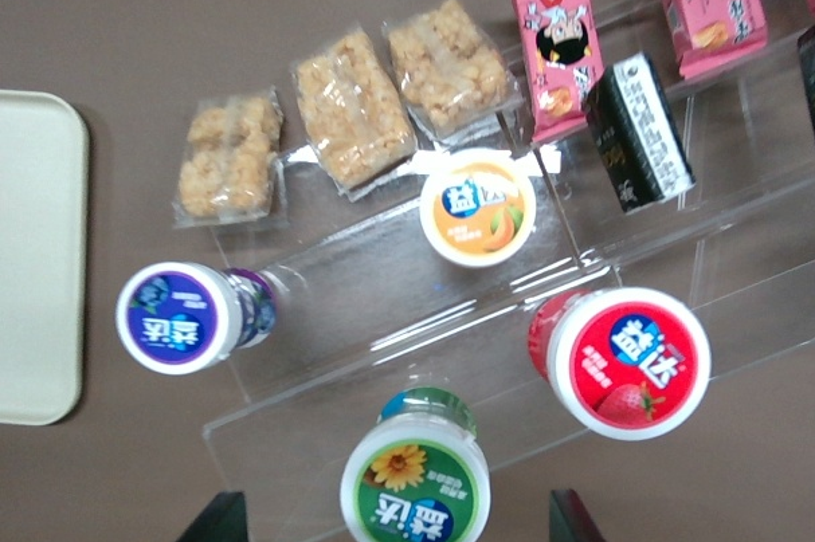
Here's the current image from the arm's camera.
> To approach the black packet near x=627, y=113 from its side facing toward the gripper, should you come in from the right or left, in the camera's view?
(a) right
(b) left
(b) left
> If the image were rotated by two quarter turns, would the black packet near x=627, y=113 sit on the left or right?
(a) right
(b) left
(b) left
